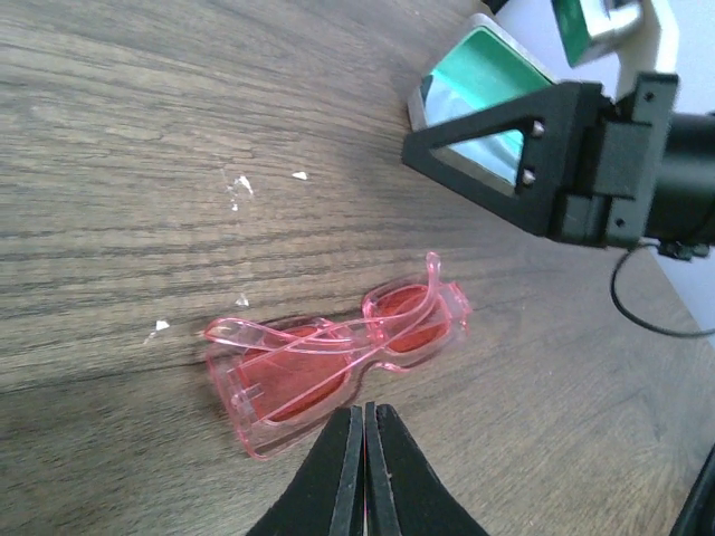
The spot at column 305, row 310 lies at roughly 8 in from the camera.
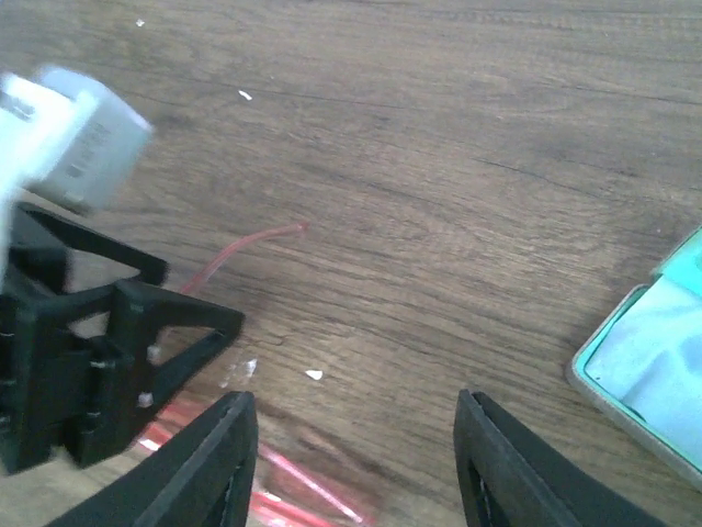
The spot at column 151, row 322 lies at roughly 6 in from the camera.
